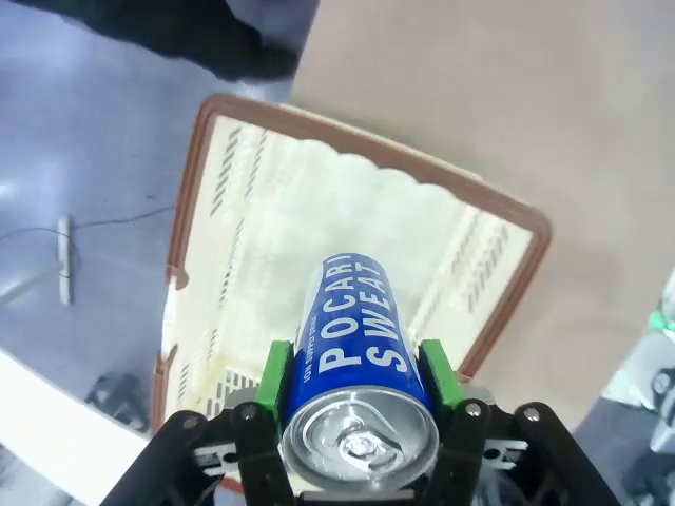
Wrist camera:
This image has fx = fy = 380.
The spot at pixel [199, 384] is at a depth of 47cm.
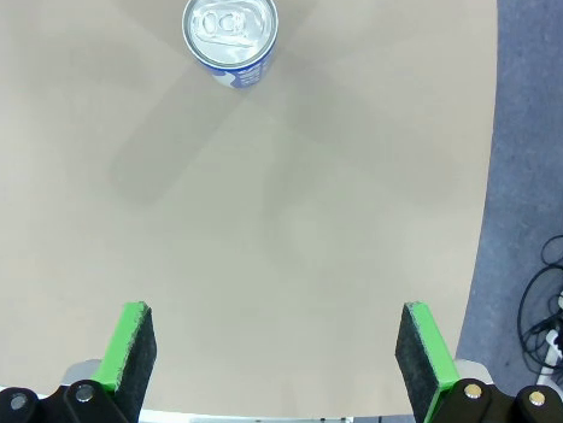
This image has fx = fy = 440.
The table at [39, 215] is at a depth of 37cm.
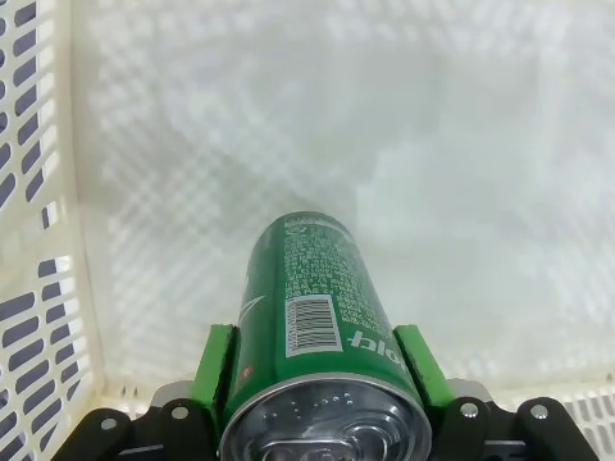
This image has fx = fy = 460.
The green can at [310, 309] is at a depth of 12cm.
